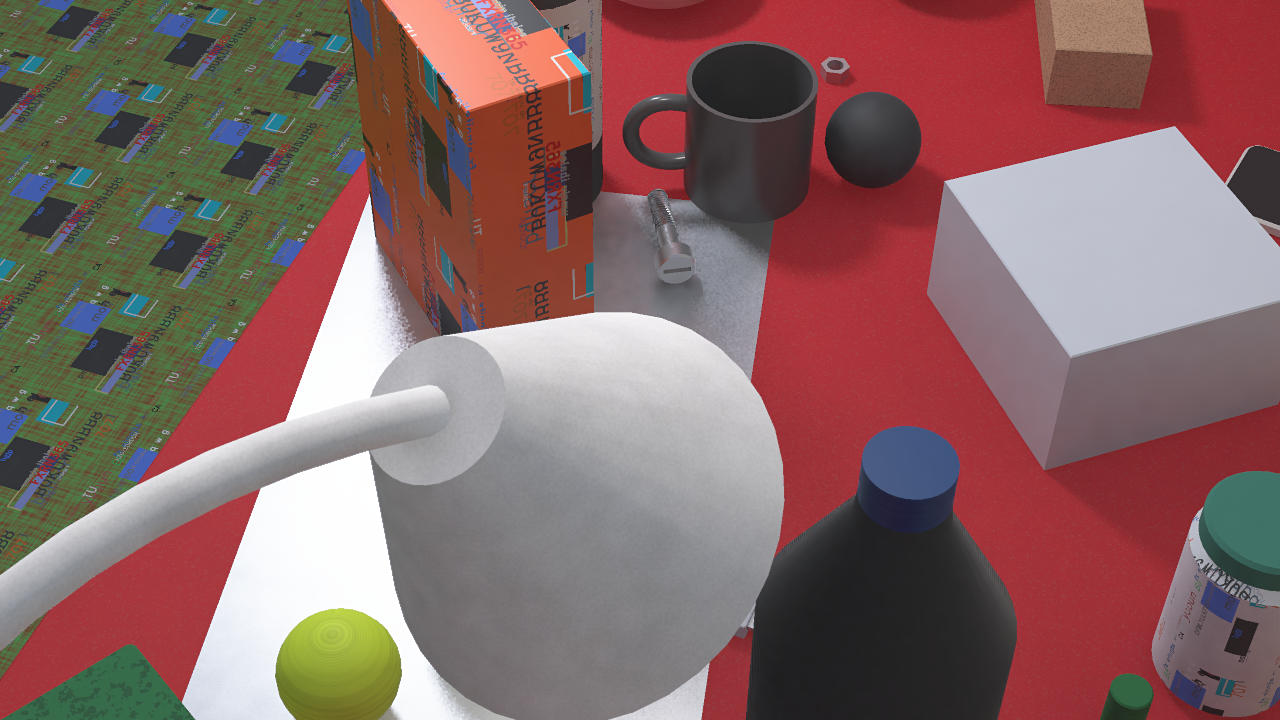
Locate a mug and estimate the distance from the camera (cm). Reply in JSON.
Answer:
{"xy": [735, 149], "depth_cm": 110.1}

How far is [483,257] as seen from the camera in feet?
3.143

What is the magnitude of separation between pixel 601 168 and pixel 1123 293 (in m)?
0.326

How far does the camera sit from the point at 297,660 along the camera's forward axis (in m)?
0.860

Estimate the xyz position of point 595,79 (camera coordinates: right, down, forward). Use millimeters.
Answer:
(-25, -157, 1091)

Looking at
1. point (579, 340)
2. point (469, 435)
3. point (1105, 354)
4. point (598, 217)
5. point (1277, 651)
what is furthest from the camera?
point (598, 217)

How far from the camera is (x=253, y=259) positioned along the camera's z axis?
240.0 centimetres

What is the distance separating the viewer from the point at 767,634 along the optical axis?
2.114 feet

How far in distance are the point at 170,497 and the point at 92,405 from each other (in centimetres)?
186.7

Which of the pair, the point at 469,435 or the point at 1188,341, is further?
the point at 1188,341

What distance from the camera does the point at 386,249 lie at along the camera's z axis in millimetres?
1113

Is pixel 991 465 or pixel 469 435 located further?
pixel 991 465

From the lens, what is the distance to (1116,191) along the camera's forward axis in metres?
1.033

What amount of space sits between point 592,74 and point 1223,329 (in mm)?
366

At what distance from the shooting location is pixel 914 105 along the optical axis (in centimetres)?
121.8

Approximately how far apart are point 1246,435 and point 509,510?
0.641 metres

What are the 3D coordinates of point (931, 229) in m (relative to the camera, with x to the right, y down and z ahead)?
(0.170, -0.076, 1.137)

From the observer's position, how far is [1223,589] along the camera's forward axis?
33.16 inches
